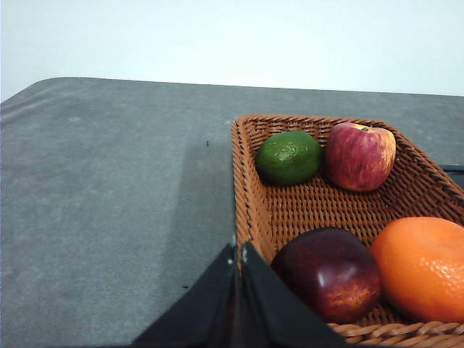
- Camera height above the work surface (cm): 21.2
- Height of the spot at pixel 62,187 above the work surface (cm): 0.0
